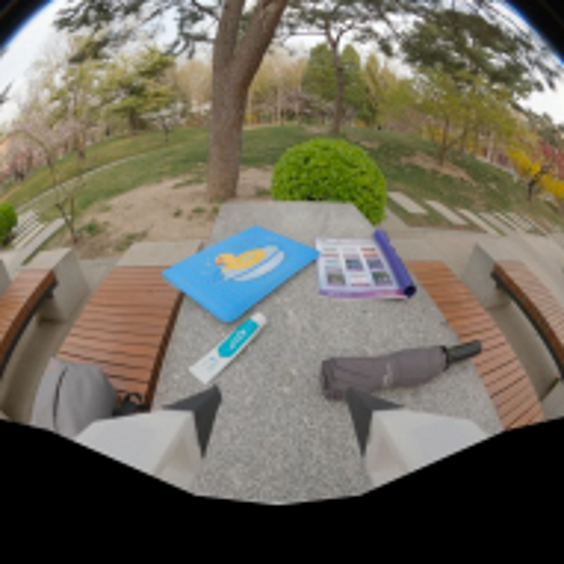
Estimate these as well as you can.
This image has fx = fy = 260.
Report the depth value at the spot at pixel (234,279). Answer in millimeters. 572
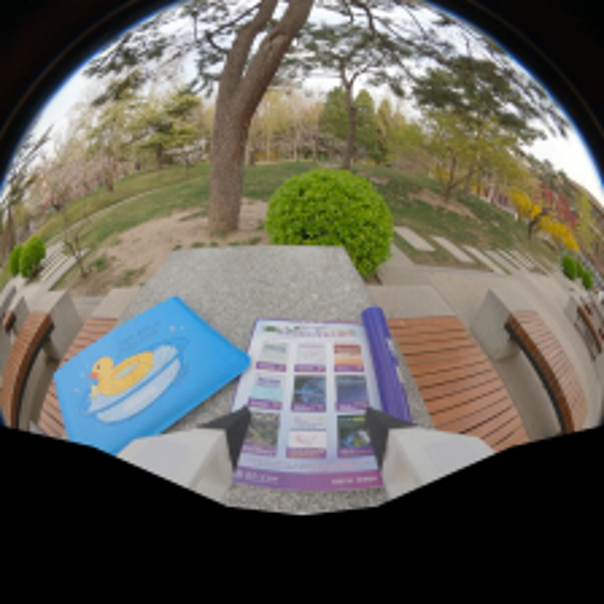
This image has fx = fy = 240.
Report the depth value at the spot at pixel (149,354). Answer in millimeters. 307
